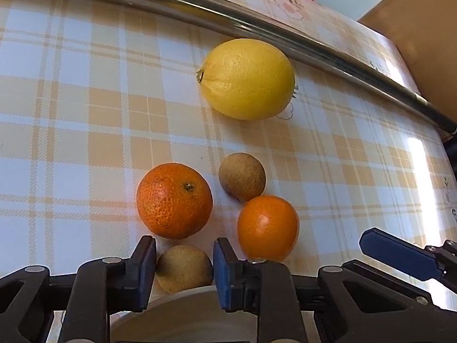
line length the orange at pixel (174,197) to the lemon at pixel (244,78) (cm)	9
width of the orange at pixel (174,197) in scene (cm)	4
